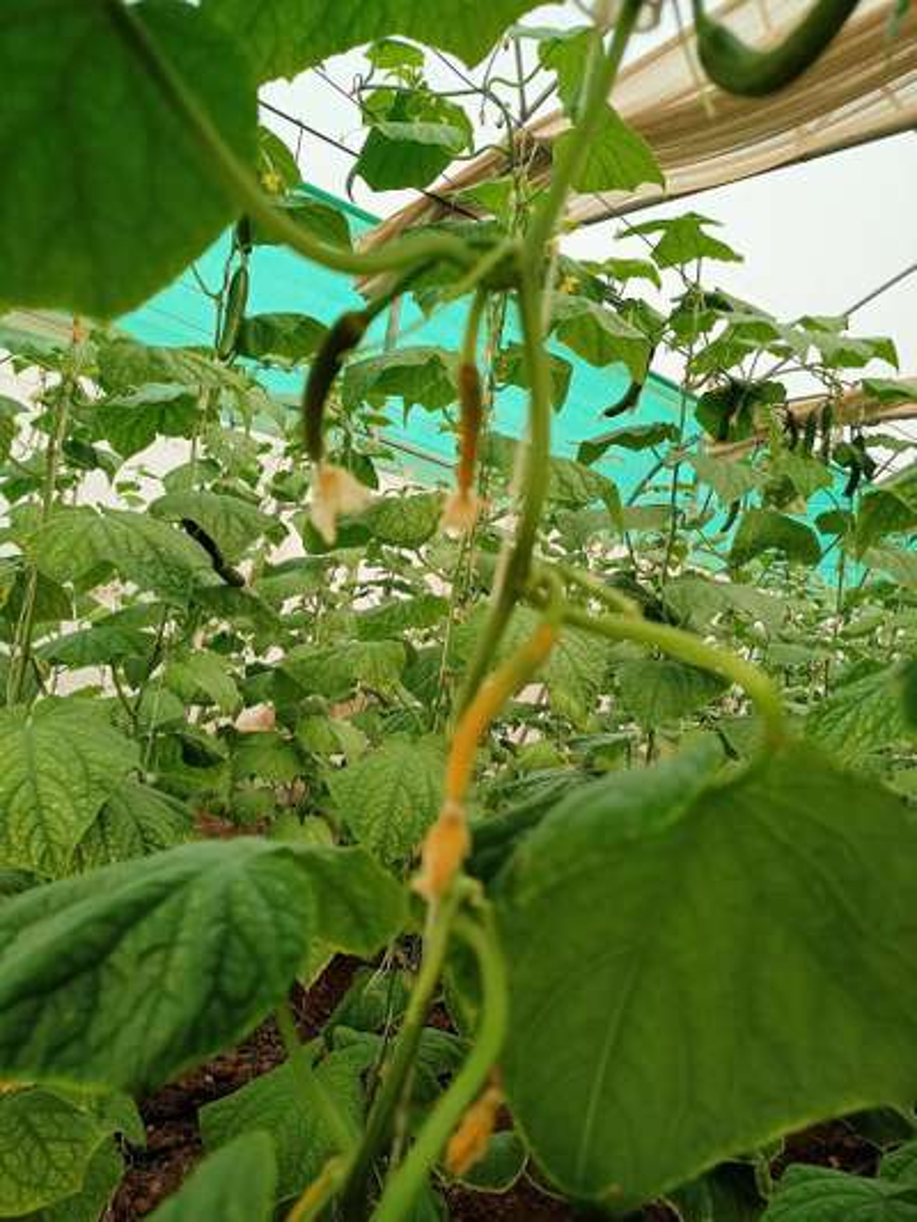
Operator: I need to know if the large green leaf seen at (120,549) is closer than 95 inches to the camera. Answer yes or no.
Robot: Yes.
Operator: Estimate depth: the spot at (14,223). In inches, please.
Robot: Somewhere near 35 inches.
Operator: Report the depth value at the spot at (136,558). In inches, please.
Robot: The camera is 61 inches from the spot at (136,558).
